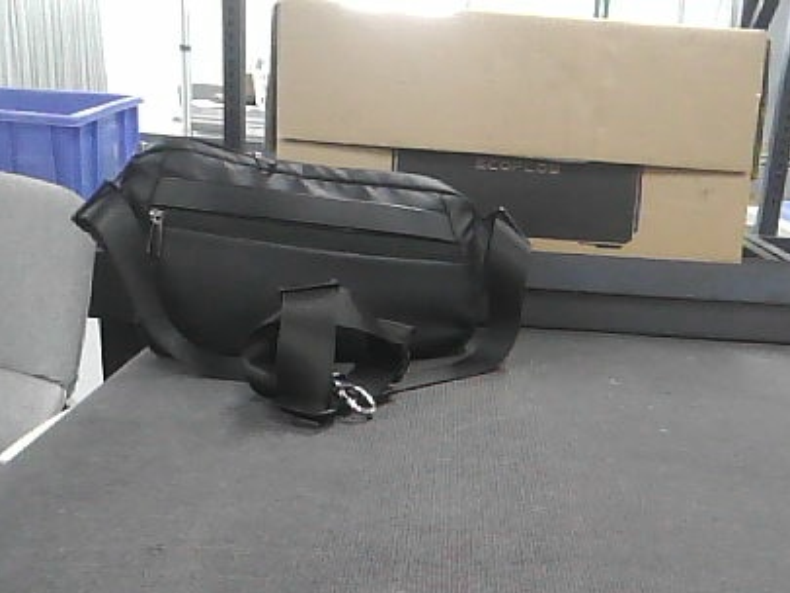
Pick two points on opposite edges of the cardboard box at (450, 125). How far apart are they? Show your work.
True span ≈ 44.0 cm
Edges: (278, 114), (753, 147)
Span in the image = √((753 - 278)² + (147 - 114)²) = 476 px
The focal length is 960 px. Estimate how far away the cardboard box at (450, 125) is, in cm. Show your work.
Distance = focal length · true span / span in the image = 960 · 44.0 / 476 = 88.7 cm
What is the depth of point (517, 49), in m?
0.875
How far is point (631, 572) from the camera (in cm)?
47.6
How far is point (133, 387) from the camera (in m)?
0.713
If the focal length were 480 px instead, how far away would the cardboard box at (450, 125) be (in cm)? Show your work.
Distance = focal length · true span / span in the image = 480 · 44.0 / 476 = 44.4 cm
